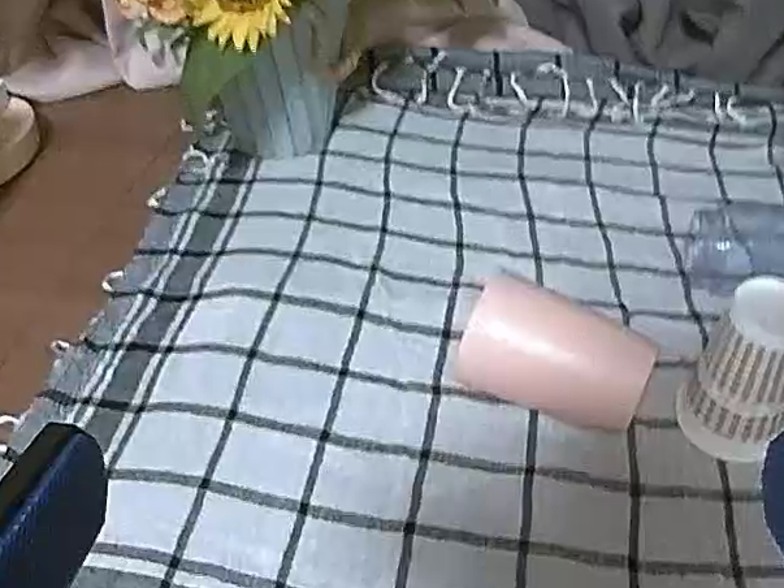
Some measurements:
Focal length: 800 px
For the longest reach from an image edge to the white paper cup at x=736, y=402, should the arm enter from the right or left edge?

left

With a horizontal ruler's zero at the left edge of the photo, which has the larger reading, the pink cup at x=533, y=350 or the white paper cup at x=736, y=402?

the white paper cup

